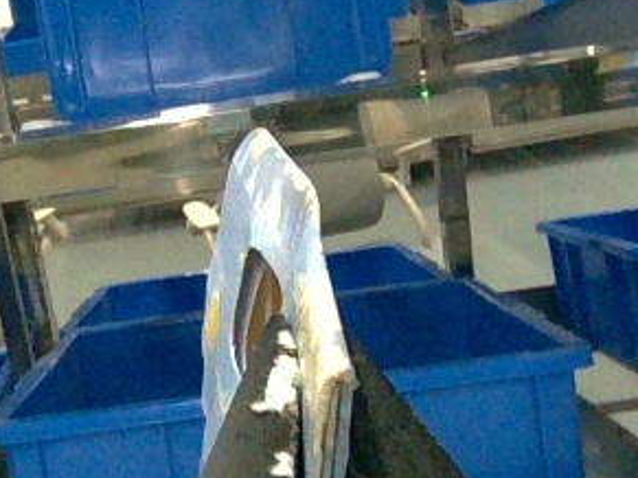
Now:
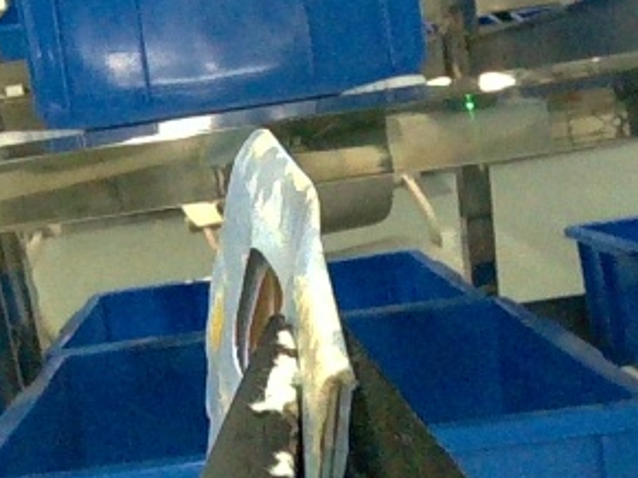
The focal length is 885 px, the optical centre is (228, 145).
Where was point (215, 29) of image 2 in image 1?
[211, 38]
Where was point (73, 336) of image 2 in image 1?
[84, 318]
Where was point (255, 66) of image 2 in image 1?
[245, 72]
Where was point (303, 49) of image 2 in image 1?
[287, 55]
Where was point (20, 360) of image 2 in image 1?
[34, 346]
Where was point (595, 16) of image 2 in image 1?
[544, 24]
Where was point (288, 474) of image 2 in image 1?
on the gripper
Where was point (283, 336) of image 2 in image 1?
on the gripper
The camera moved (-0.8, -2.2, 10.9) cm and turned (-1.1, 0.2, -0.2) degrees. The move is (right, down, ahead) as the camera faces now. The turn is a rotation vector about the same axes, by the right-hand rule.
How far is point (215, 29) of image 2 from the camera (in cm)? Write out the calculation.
Same point in image 1: (211, 38)
Lens distortion: small
With the camera's turn undone = (211, 38) rotated by (1.1, -0.2, 0.2) degrees = (208, 21)
Disparity in y = 21 - 29 = -8 px, too small to triangulate
Depth ~ 71.7 cm
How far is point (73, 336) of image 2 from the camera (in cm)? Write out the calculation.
Same point in image 1: (84, 318)
Lens distortion: small
With the camera's turn undone = (84, 318) rotated by (1.1, -0.2, 0.2) degrees = (81, 300)
Disparity in y = 300 - 336 = -36 px
Pixels from centre = 300 - 145 = 155 px
Depth = (focal length * move down - pixels from centre * move ahead) / disparity = (885 * (-2.2) - 155 * 10.9) / (-36) = (-1947 - 1689.5) / (-36) = -3636.5 / (-36) = 101.0 cm
